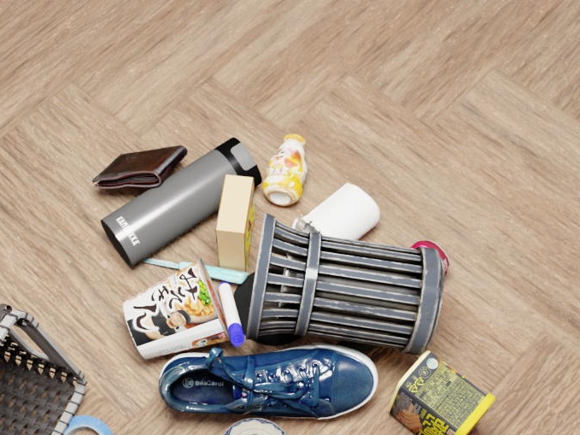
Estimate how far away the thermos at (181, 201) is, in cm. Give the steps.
Edge pixels: (113, 247), (251, 155)
Physical size across the line of sight ≈ 24.7 cm
Size in the image = √((251 − 113)² + (247 − 155)²) = 166 px
Focal length ≈ 780 px
Distance from the camera = focal length × physical size / size in the image = 780 × 24.7 / 166 = 116.1 cm
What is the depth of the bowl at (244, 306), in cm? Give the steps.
Edge pixels: (239, 284), (282, 345)
Physical size across the line of sight ≈ 10.7 cm
Size in the image = √((282 − 239)² + (345 − 284)²) = 75 px
Distance from the camera = focal length × physical size / size in the image = 780 × 10.7 / 75 = 111.3 cm
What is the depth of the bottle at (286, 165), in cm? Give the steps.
Edge pixels: (299, 135), (276, 205)
Physical size across the line of sight ≈ 11.3 cm
Size in the image = √((299 − 276)² + (205 − 135)²) = 74 px
Distance from the camera = focal length × physical size / size in the image = 780 × 11.3 / 74 = 119.1 cm
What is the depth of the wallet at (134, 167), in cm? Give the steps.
Edge pixels: (93, 178), (177, 166)
Physical size across the line of sight ≈ 12.9 cm
Size in the image = √((177 − 93)² + (178 − 166)²) = 85 px
Distance from the camera = focal length × physical size / size in the image = 780 × 12.9 / 85 = 118.4 cm
